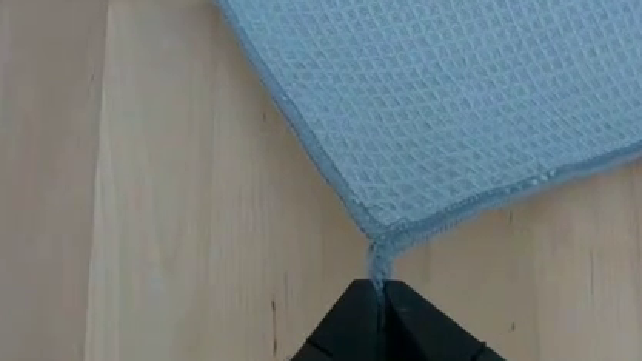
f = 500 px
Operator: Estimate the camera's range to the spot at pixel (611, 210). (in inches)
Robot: It's 8.8 in away.
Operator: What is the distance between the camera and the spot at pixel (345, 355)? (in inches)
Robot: It's roughly 2.7 in from the lens.
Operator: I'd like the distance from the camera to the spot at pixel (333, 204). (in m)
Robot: Around 0.215 m.
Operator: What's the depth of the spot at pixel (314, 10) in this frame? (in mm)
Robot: Around 216 mm.
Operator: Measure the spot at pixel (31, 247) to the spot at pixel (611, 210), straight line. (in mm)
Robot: Straight line: 252 mm.
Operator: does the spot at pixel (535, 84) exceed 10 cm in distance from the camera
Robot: yep
